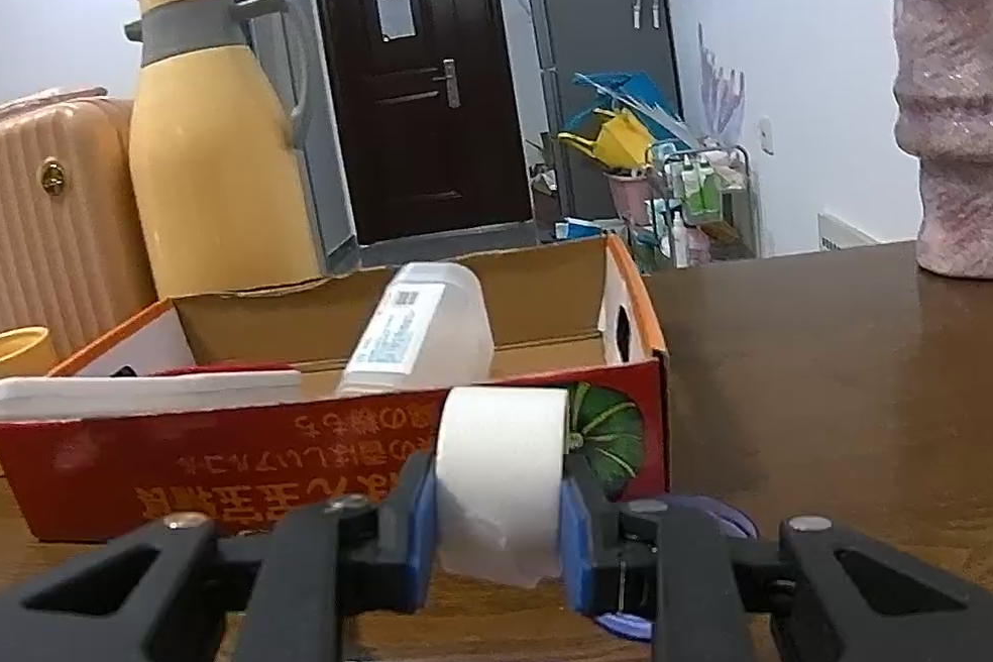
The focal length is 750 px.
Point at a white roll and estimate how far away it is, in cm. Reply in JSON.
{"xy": [503, 438], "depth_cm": 13.5}
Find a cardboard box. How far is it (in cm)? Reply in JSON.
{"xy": [570, 311], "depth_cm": 50.8}
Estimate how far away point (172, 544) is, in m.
0.08
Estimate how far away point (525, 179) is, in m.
4.82
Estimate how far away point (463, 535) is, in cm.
12.9
